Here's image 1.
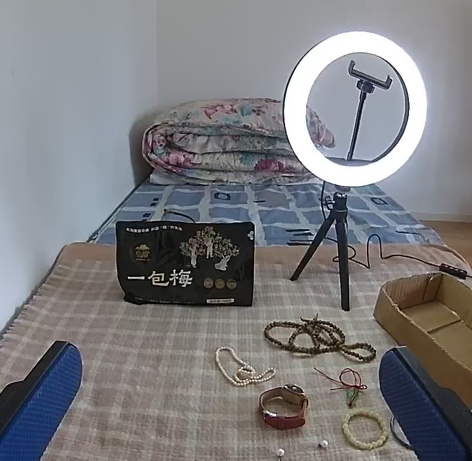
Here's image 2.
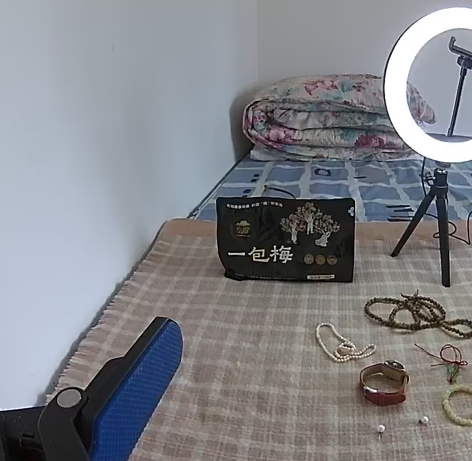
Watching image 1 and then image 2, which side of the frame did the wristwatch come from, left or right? left
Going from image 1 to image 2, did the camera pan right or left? left
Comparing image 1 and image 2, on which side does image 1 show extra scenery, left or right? right
